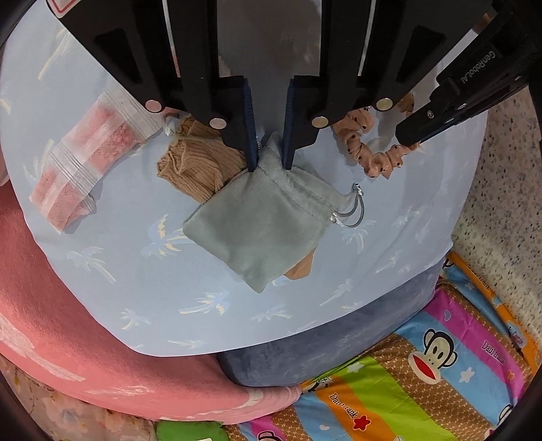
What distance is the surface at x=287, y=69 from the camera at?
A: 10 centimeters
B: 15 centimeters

A

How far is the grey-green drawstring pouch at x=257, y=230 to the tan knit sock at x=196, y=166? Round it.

5 centimeters

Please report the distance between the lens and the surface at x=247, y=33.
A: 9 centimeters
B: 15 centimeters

A

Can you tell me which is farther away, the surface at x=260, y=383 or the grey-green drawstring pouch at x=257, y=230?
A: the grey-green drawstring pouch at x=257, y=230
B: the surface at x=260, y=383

B

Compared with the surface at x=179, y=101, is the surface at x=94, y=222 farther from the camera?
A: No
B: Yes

B

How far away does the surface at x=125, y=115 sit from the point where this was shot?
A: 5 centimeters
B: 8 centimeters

B

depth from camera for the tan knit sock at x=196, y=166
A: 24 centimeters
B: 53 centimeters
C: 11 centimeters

C

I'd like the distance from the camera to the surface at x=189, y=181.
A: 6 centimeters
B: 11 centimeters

B

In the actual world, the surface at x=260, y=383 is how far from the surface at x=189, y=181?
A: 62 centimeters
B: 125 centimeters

A

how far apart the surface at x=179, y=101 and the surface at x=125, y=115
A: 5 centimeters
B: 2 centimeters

A

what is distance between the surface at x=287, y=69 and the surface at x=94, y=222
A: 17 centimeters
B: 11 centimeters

A

